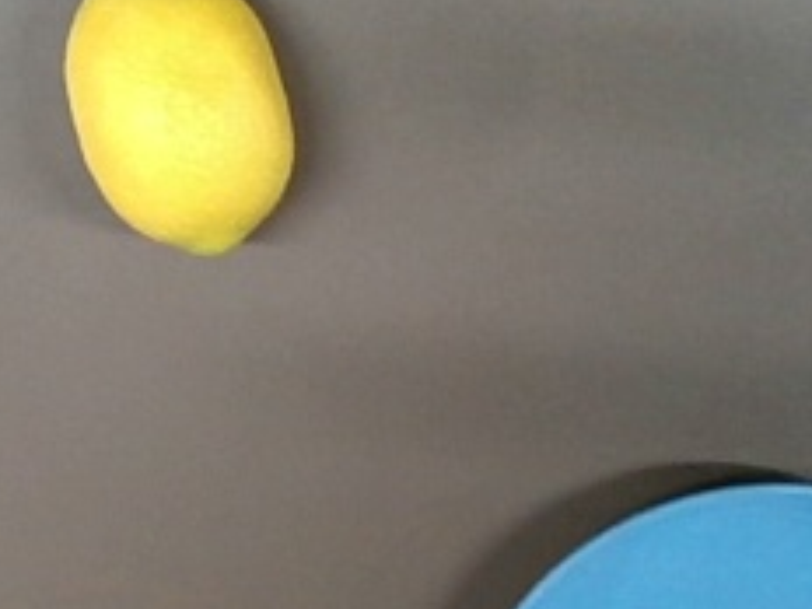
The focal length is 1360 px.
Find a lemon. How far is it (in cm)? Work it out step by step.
Location: (180, 113)
Endpoints: (74, 125), (276, 68)
Size in the image = √((276 - 74)² + (125 - 68)²) = 210 px
Actual size ≈ 6.0 cm
Depth = focal length · actual size / size in the image = 1360 · 6.0 / 210 = 38.9 cm
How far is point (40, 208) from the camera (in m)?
0.45
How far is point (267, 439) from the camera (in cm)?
47.4
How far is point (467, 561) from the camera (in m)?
0.49
